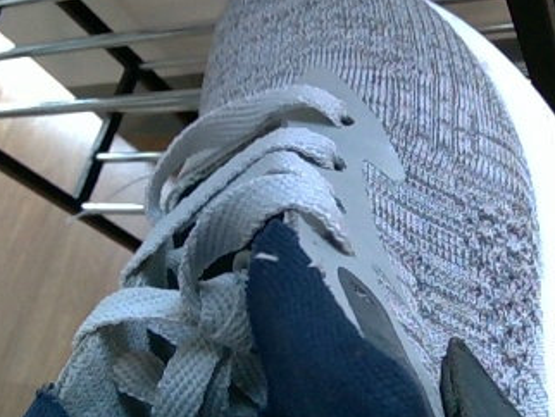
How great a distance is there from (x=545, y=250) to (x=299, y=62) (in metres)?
0.069

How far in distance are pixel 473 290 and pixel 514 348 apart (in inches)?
0.50

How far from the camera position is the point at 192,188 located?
0.117 metres

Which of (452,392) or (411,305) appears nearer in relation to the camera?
(452,392)

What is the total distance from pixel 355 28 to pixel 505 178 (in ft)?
0.175

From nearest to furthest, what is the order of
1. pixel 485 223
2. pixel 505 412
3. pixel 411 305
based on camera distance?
pixel 505 412
pixel 411 305
pixel 485 223

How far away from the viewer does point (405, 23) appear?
16.1 centimetres

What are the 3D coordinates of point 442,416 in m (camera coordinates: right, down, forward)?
(0.020, 0.025, 0.080)

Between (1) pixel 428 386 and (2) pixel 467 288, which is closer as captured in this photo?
(1) pixel 428 386

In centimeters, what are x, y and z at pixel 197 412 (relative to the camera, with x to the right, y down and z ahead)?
(-1.0, 2.7, 9.4)

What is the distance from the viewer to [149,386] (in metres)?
0.100

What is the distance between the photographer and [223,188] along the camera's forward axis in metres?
0.104

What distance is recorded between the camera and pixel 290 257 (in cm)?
8.4

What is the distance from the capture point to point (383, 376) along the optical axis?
7.1cm

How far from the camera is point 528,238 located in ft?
0.431

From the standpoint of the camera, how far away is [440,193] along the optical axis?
0.129m

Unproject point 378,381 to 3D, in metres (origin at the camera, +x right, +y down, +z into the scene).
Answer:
(0.011, 0.018, 0.071)

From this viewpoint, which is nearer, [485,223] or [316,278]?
[316,278]

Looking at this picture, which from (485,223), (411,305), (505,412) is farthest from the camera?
(485,223)

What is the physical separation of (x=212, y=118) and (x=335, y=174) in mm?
31

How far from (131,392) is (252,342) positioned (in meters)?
0.021

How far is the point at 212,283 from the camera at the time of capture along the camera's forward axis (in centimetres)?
9.7
